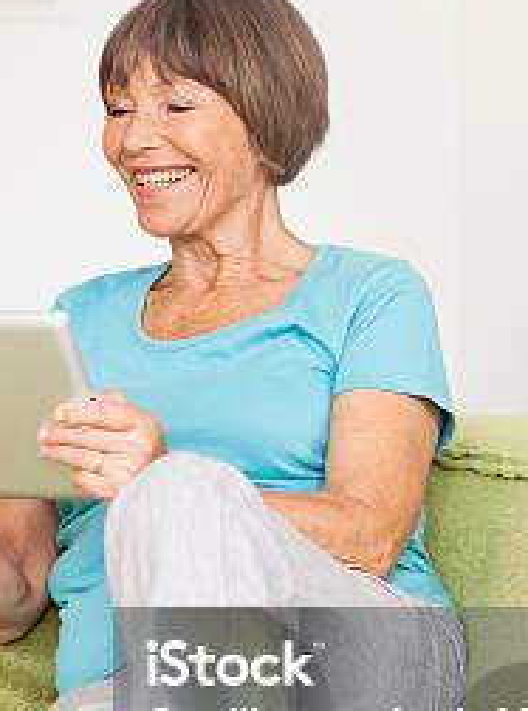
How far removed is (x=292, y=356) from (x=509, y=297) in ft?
7.39

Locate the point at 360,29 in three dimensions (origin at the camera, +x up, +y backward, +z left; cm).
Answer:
(63, -499, -18)

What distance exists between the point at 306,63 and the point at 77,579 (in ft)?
1.71

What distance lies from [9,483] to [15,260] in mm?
2746

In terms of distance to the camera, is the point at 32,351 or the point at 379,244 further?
the point at 379,244

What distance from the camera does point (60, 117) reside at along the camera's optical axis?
487cm

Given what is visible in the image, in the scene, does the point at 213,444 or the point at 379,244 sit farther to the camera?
the point at 379,244

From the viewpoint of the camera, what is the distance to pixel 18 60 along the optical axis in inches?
191

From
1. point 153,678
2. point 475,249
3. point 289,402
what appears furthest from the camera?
point 475,249

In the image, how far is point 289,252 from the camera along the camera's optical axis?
2.44 meters

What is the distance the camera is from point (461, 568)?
2.34 metres

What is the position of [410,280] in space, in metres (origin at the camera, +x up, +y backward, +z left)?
(0.07, -2.31, -0.13)

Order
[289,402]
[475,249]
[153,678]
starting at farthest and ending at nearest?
1. [475,249]
2. [289,402]
3. [153,678]

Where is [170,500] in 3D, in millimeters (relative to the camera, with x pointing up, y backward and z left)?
(-104, -1845, 66)

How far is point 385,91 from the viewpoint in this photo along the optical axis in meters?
5.02

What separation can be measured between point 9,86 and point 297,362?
266 centimetres

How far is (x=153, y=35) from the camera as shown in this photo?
237cm

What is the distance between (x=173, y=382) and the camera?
232cm

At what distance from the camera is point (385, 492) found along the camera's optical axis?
218 cm

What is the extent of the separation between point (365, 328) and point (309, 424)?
10 centimetres

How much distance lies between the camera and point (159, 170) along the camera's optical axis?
7.83 feet

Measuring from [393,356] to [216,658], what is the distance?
51cm

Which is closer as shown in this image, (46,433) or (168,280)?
(46,433)
